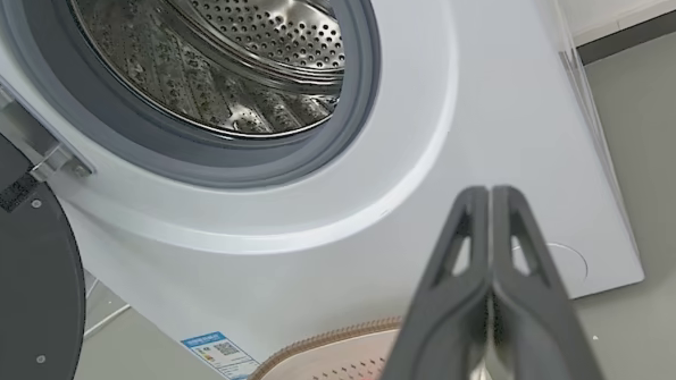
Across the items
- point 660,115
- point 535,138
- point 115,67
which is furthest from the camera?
point 660,115

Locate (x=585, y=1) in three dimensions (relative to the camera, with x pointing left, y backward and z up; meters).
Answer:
(-0.449, -0.964, 0.352)

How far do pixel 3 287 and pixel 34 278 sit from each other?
26 millimetres

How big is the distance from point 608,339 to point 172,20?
778 mm

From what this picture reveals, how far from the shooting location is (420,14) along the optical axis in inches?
18.29

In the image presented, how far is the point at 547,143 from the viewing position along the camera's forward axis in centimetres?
50.0

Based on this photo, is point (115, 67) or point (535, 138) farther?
point (115, 67)

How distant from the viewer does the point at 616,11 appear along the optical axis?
3.158 ft

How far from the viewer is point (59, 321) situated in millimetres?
642

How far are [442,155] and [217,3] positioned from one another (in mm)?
535

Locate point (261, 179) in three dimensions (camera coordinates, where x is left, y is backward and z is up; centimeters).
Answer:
(7.6, -62.6, 1.1)

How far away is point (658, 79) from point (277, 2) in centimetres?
64.3

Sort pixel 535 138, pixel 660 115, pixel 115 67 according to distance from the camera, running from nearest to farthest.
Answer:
pixel 535 138
pixel 115 67
pixel 660 115

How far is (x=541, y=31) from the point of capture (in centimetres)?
43.0

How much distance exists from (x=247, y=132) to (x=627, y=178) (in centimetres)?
52.5

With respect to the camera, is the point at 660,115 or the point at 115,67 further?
the point at 660,115

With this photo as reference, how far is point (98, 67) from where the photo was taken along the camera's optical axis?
0.65 meters

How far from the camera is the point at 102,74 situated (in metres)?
0.66

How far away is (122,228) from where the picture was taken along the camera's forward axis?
0.70 metres

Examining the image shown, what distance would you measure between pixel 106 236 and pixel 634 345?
1.986 feet

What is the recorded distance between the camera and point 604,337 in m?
0.61

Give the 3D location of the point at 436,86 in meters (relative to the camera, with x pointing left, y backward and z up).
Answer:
(-0.087, -0.504, 0.094)
